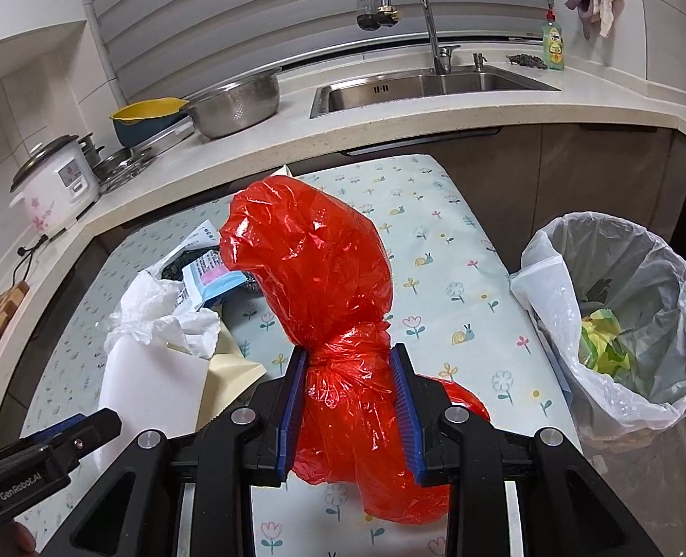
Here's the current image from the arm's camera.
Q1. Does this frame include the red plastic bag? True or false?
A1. True

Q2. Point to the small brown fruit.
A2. I can't spot any small brown fruit.

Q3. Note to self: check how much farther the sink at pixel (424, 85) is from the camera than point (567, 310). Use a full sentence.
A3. Subtracting the depth of point (567, 310) from that of the sink at pixel (424, 85) gives 650 mm.

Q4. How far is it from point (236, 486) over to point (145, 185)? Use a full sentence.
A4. The Euclidean distance from point (236, 486) to point (145, 185) measures 713 mm.

